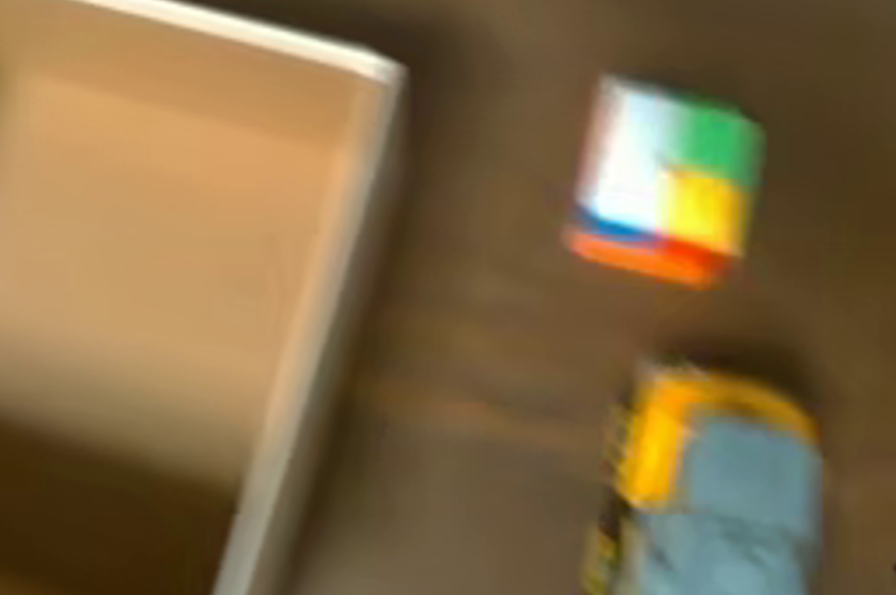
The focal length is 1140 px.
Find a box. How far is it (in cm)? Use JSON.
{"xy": [5, 292], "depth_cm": 43.2}
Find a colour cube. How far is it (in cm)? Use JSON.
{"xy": [673, 152], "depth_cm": 39.0}
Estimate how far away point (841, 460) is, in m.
0.40
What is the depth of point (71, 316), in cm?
42.8
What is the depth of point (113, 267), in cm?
43.4
